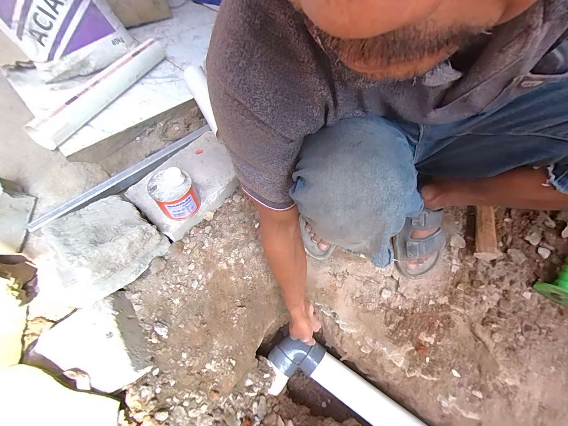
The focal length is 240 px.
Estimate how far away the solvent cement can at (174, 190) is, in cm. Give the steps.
Endpoints: (158, 171), (192, 215)
Real size ≈ 13.9 cm
Size in pixels = √((192 - 158)² + (215 - 171)²) = 56 px
Depth = focal length × real size / size in pixels = 240 × 13.9 / 56 = 59.6 cm
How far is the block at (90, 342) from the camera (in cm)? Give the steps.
Endpoints: (27, 361), (135, 311)
Real size ≈ 26.2 cm
Size in pixels = √((135 - 27)² + (361 - 311)²) = 119 px
Depth = focal length × real size / size in pixels = 240 × 26.2 / 119 = 52.8 cm
